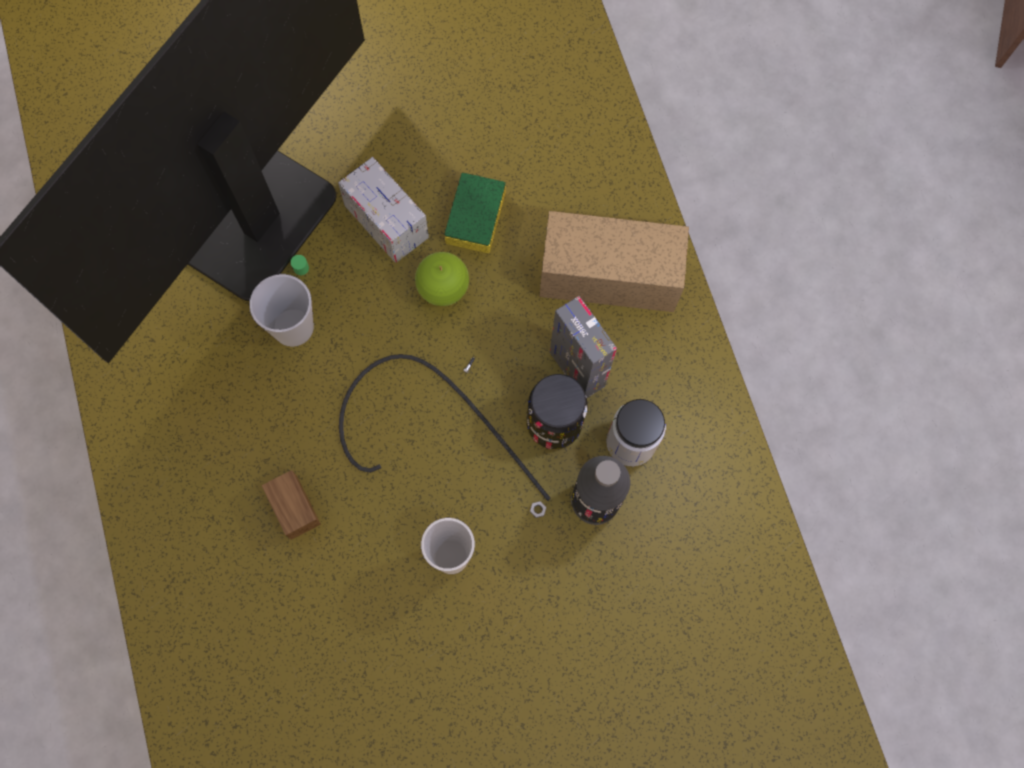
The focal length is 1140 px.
Q: Could you estimate how far the surface at (x=569, y=378) is from the camera?
(1) 5ft (2) 3ft
A: 1
Q: What's the distance to the box located at (x=614, y=261) from the camera position?
(1) 5ft (2) 3ft
A: 1
Q: How far from the camera would you say the cup located at (x=283, y=309) is?
(1) 2ft (2) 3ft (3) 5ft
A: 3
Q: Find the distance between the surface at (x=731, y=188) and the camera.
(1) 20ft (2) 13ft (3) 8ft
A: 3
